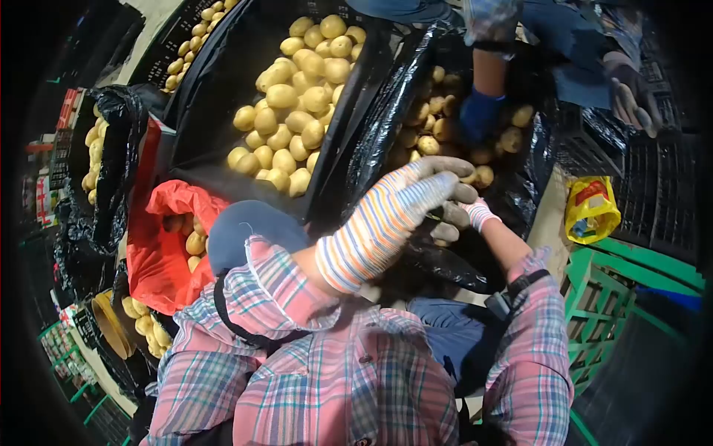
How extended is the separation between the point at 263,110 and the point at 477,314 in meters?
0.707

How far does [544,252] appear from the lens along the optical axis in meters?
0.281

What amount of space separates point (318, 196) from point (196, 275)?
0.897 ft

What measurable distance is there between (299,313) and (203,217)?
0.893 feet

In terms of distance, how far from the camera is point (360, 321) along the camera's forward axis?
31.3 cm

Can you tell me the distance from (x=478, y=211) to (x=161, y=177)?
815 mm

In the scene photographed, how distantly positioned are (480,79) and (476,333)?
0.464 metres

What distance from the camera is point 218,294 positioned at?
0.201 metres

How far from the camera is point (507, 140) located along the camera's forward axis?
46.3 cm

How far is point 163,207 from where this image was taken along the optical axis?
1.166ft

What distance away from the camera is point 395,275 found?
0.665 meters

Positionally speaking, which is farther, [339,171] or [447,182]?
[339,171]

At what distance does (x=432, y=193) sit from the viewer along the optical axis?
0.161m

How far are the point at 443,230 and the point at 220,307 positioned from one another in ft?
0.802

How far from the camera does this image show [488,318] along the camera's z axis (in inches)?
14.15

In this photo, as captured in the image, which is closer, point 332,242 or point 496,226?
point 332,242

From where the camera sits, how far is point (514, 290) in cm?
28.2

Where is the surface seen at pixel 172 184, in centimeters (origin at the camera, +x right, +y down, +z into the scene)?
(-37.2, -7.2, 32.0)

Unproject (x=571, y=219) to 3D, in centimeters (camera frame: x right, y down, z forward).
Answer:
(79.8, -1.1, 61.4)

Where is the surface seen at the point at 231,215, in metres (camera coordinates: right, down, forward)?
(-0.159, -0.008, 0.240)
